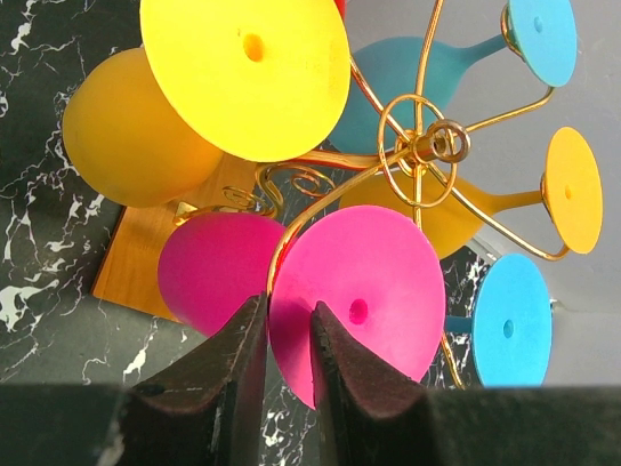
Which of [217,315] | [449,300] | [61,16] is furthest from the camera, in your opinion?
[449,300]

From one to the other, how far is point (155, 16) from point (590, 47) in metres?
0.431

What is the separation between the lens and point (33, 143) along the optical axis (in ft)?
1.314

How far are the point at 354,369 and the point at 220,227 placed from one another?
0.159 meters

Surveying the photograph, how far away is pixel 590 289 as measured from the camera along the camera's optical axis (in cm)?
82.9

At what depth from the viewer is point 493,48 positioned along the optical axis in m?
0.284

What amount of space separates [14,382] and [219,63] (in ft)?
1.244

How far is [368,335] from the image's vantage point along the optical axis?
6.28 inches

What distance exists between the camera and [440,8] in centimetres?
23.5

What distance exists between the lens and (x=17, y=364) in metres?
0.377

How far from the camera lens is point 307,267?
0.480 feet

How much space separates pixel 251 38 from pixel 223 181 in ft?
1.150

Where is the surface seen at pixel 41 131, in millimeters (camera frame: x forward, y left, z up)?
(405, 249, 94)

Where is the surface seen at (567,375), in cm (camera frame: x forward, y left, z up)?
(86.7, -50.0, -27.6)

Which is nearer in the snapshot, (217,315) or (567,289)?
(217,315)

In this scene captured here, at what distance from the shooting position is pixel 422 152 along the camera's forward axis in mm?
218

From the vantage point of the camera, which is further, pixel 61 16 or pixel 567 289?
pixel 567 289
